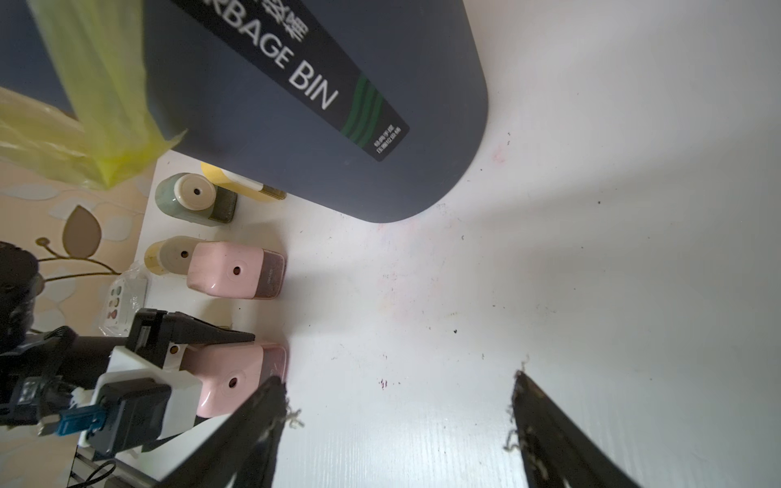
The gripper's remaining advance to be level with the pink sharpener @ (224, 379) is 110 mm.
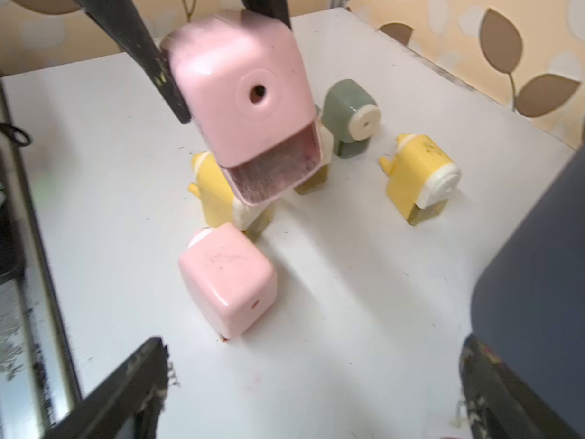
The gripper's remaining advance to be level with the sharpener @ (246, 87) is 71 mm.
